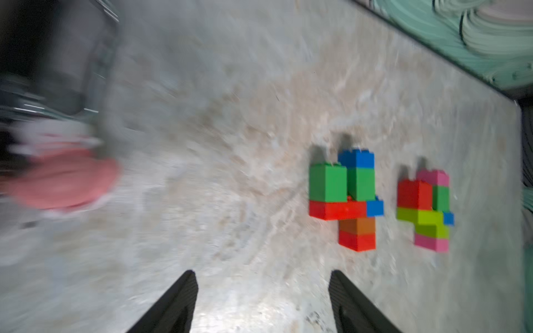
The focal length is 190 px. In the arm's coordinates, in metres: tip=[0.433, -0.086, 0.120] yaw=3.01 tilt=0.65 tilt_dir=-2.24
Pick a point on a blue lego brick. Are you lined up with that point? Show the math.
Blue lego brick: at (352, 158)
Where the gripper would land if lowered straight down: (224, 228)
Offset right in the image ≈ 0.157 m
Offset up in the image ≈ 0.074 m
Image right, in the arm's axes = (cos(yaw), sin(yaw)) = (cos(3.01), sin(3.01)) = (-0.991, 0.131)
Image up, in the arm's axes = (-sin(yaw), cos(yaw)) = (-0.131, -0.991)
Move = offset right * image right + offset up * image up = 0.157 * (-0.991, 0.131) + 0.074 * (-0.131, -0.991) = (-0.165, -0.053) m
New position = tip + move = (0.433, -0.086) + (-0.165, -0.053) = (0.268, -0.139) m
Length of the move = sqrt((-0.165)^2 + (-0.053)^2) = 0.173 m
Lined up (within 0.02 m)? 0.173 >= 0.02, so no
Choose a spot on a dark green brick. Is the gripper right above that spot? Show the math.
Dark green brick: at (441, 191)
Where the gripper would land if lowered straight down: (224, 228)
Offset right in the image ≈ 0.341 m
Offset up in the image ≈ 0.033 m
Image right, in the arm's axes = (cos(yaw), sin(yaw)) = (cos(3.01), sin(3.01)) = (-0.991, 0.131)
Image up, in the arm's axes = (-sin(yaw), cos(yaw)) = (-0.131, -0.991)
Move = offset right * image right + offset up * image up = 0.341 * (-0.991, 0.131) + 0.033 * (-0.131, -0.991) = (-0.342, 0.012) m
New position = tip + move = (0.433, -0.086) + (-0.342, 0.012) = (0.091, -0.074) m
Length of the move = sqrt((-0.342)^2 + 0.012^2) = 0.342 m
Lined up (within 0.02 m)? 0.342 >= 0.02, so no
